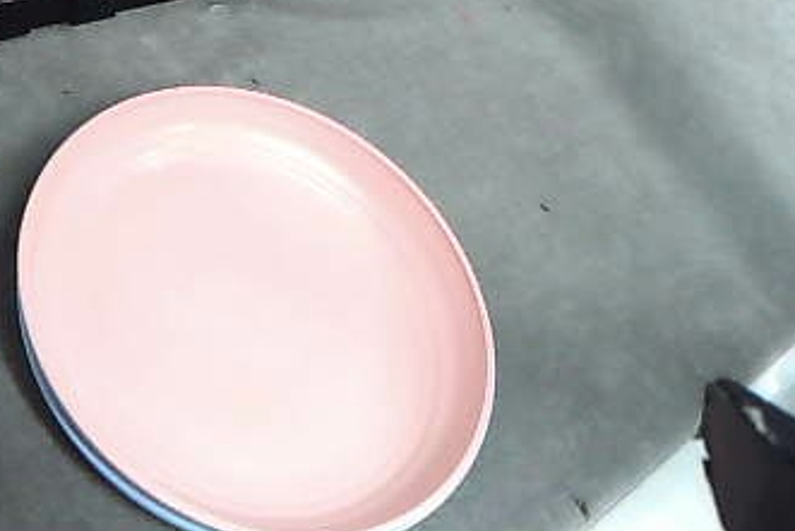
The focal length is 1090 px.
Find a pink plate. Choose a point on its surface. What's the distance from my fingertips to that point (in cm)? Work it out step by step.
Where the fingertips would meet: pixel (336, 418), depth ≈ 12.3 cm
Pink plate: pixel (253, 311), depth ≈ 45.5 cm
Forward = object depth - fingertip depth = 45.5 - 12.3 = 33.2 cm
Right of the fingertips ≈ -3.2 cm
Down from the fingertips ≈ 3.5 cm
Distance = √(forward² + right² + down²) = √(33.2² + (-3.2)² + 3.5²) = 33.5 cm
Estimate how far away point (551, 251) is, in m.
0.56
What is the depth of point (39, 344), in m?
0.38
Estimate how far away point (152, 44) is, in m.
0.54
